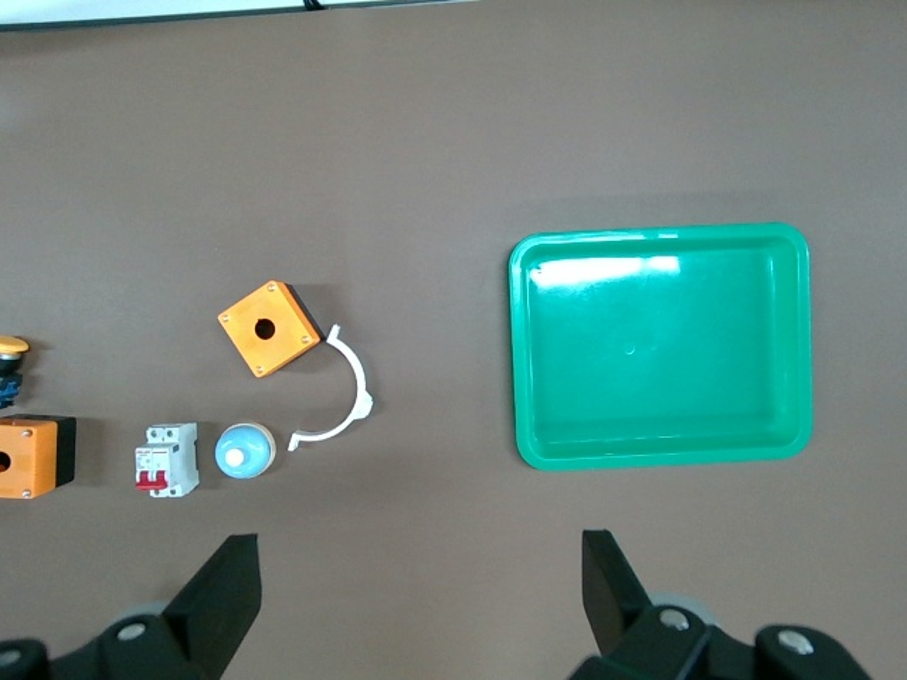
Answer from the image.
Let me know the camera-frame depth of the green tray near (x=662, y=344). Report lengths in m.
0.633 m or so.
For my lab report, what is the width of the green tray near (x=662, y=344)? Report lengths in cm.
Probably around 33.4 cm.
